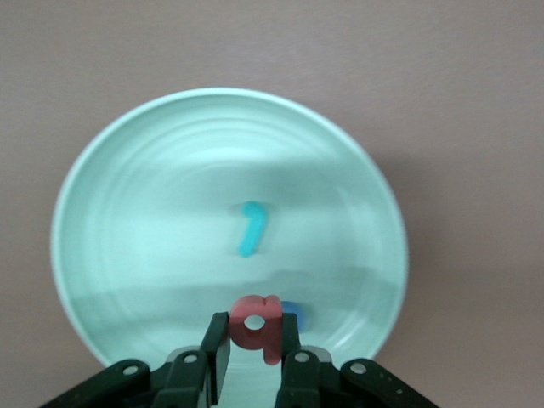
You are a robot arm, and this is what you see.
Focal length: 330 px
distance the surface at 234,226 to the surface at 372,291 ... 91 mm.
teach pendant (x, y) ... Teach pendant not found.
the surface at 157,94 distance to camera ... 188 mm.
